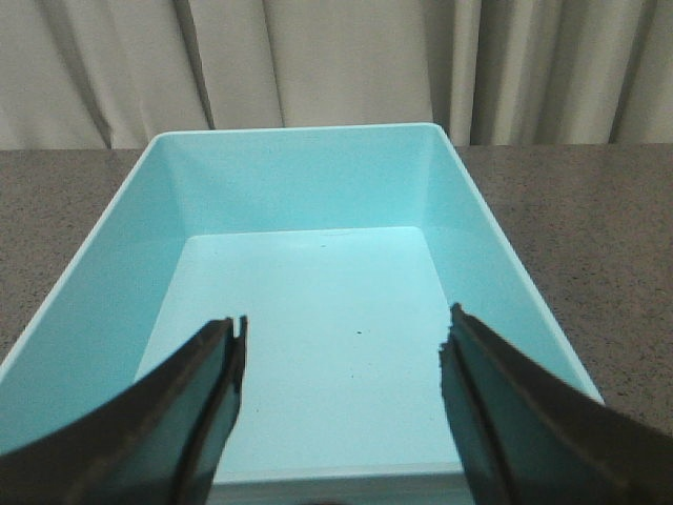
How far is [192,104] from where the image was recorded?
62.6 cm

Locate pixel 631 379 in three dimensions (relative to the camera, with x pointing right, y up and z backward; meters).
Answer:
(0.188, -0.096, -0.332)

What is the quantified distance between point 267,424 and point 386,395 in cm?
7.5

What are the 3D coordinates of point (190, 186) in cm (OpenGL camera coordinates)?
(-12.9, 3.7, -45.5)

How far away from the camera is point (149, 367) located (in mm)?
346

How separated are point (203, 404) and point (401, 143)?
37.2cm

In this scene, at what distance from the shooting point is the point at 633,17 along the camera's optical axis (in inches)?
22.51

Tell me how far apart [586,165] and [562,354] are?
0.440m

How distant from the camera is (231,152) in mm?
440

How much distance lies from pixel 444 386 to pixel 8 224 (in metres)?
0.528

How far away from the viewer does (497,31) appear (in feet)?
1.949

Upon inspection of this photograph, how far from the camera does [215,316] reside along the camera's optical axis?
0.389 meters

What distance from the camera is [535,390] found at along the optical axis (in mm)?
79

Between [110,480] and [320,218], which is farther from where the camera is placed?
[320,218]

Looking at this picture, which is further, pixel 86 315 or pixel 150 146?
pixel 150 146

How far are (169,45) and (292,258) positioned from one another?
0.307 metres

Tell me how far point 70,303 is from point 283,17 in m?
0.424

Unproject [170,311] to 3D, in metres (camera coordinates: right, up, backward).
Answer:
(-0.126, -0.063, -0.393)

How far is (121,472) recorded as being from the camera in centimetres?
6.4

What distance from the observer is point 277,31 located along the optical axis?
58.9 centimetres

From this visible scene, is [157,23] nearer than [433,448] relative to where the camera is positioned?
No

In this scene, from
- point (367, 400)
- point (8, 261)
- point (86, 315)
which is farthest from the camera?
point (8, 261)

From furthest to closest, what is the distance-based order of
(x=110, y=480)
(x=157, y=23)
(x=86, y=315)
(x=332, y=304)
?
1. (x=157, y=23)
2. (x=332, y=304)
3. (x=86, y=315)
4. (x=110, y=480)
